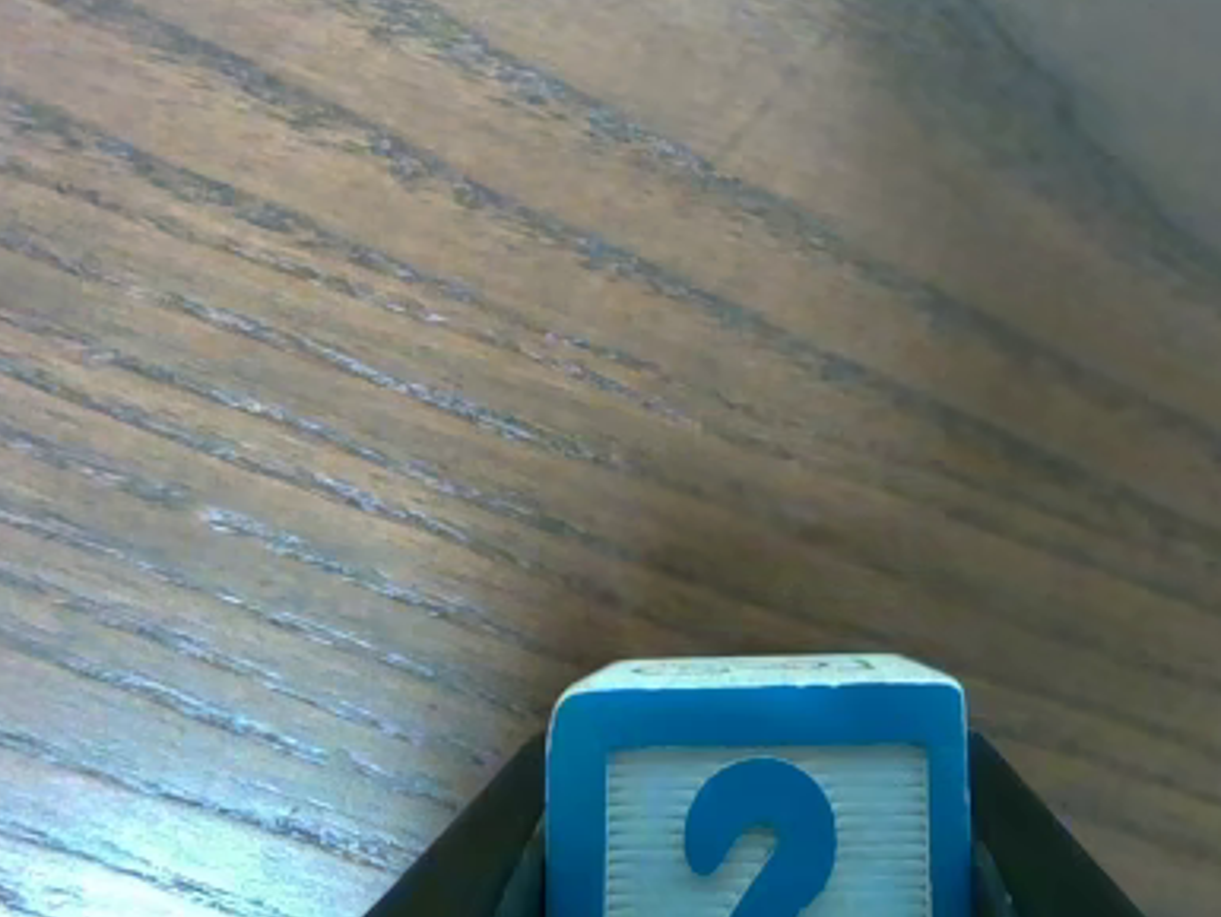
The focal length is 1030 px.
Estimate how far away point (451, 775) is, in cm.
9.9
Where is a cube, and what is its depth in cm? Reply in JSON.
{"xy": [753, 775], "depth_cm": 7.2}
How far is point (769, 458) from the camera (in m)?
0.108
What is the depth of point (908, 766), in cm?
7.3
